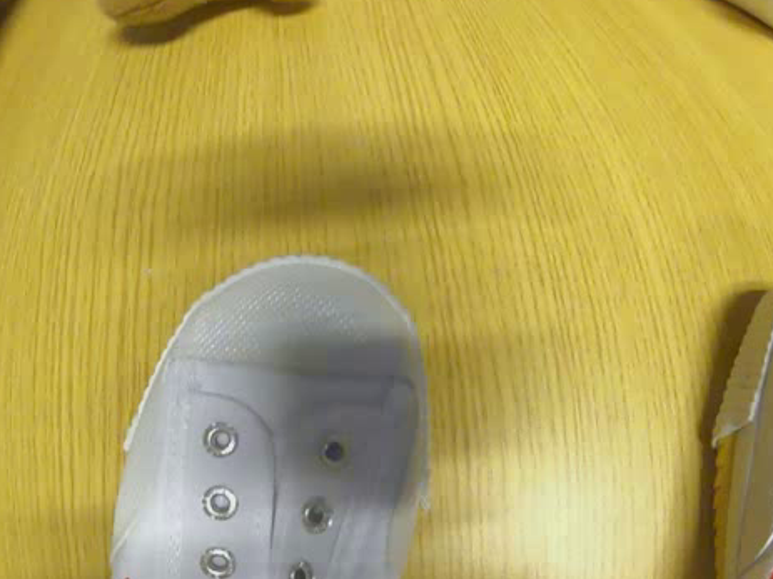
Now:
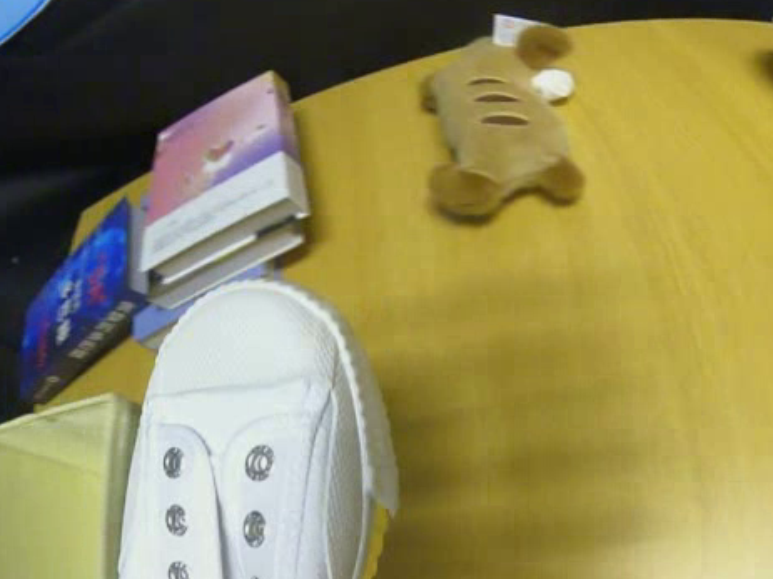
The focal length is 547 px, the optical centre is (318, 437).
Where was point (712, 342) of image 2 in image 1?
[486, 177]
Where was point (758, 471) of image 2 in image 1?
[567, 393]
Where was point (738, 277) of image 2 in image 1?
[544, 100]
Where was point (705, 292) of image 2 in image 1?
[482, 112]
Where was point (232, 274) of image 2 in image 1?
out of view
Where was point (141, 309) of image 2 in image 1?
out of view
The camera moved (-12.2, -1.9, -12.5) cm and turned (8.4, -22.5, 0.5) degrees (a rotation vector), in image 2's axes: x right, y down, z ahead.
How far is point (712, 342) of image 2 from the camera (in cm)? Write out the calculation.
In image 1: (486, 177)
Lens distortion: too large to triangulate
Depth ≈ 27.9 cm
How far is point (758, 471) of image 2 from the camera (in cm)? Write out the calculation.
In image 1: (567, 393)
Lens distortion: too large to triangulate
Depth ≈ 24.6 cm
